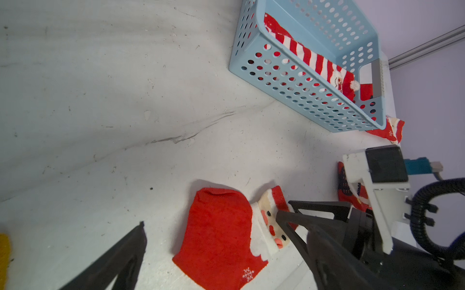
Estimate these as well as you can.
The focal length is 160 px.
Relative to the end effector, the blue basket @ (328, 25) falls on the right.
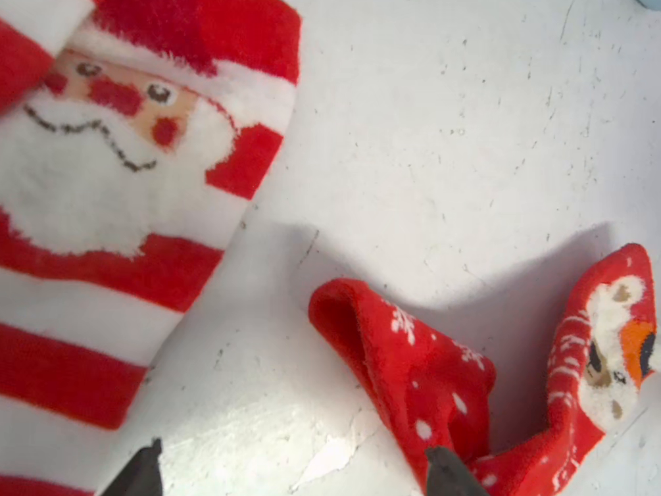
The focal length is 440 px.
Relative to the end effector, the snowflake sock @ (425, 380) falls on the right.
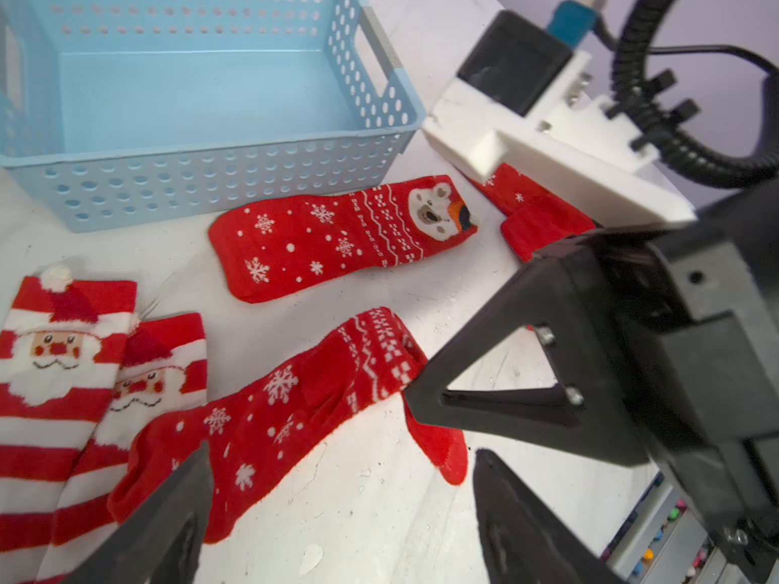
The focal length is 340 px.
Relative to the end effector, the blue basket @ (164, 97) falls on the left.
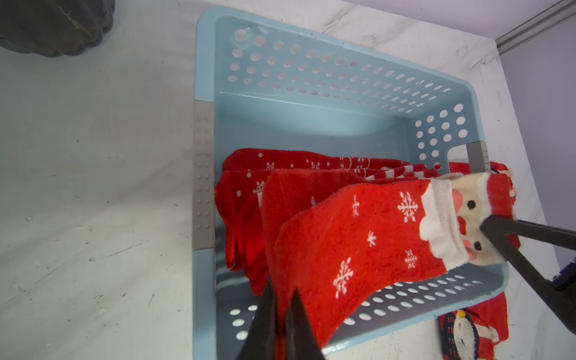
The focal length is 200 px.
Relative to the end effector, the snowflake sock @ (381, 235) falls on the right.
